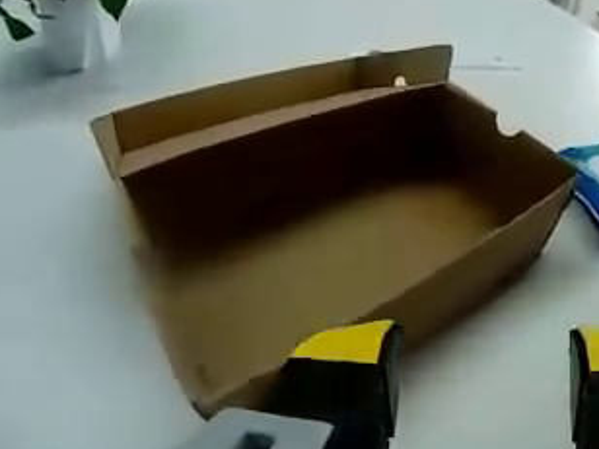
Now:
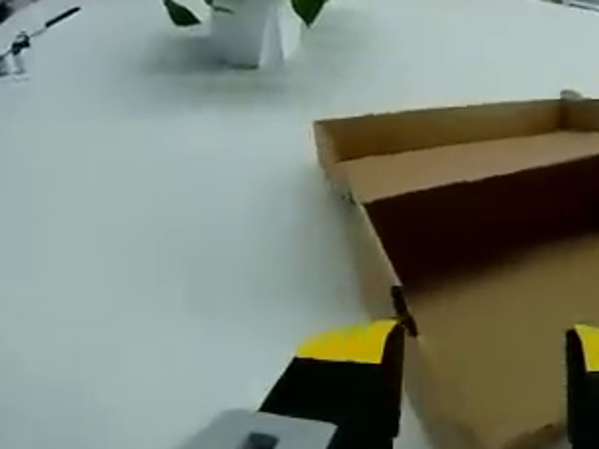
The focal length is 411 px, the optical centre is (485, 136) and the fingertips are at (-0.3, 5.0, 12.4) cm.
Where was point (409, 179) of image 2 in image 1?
[165, 153]
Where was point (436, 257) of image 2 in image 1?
[208, 230]
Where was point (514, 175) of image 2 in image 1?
[266, 133]
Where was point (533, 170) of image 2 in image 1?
[289, 125]
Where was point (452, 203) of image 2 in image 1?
[206, 170]
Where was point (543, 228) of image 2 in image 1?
[322, 187]
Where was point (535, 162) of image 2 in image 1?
[293, 117]
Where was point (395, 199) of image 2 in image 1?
[143, 172]
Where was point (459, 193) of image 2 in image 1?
[212, 159]
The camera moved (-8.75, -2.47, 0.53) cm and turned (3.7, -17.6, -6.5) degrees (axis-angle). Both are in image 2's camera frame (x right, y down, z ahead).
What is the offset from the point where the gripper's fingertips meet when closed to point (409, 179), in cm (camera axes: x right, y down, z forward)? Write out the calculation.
In image 1: (165, 153)
Lens distortion: too large to triangulate
Depth by eye ≈ 27.7 cm
Right of the camera = (x − centre x) × depth ÷ focal length = (409 − 485) × 27.7 ÷ 411 = -5.1 cm
Down from the camera = (y − centre y) × depth ÷ focal length = (179 − 136) × 27.7 ÷ 411 = 2.9 cm
From the fingertips = (right, down, depth) − fingertips = (-5.1, 2.9, 27.7) − (-0.3, 5.0, 12.4) = (-4.8, -2.1, 15.3) cm
Is that point where the fingertips would close? no
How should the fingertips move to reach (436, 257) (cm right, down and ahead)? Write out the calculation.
In image 1: (208, 230)
Lens distortion: too large to triangulate
Depth by eye ≈ 29.8 cm
Right of the camera ≈ -3.6 cm
Down from the camera ≈ 9.1 cm
From the fingertips = (right, down, depth) − fingertips = (-3.6, 9.1, 29.8) − (-0.3, 5.0, 12.4) = (-3.3, 4.1, 17.4) cm
Is that point where the fingertips would close? no
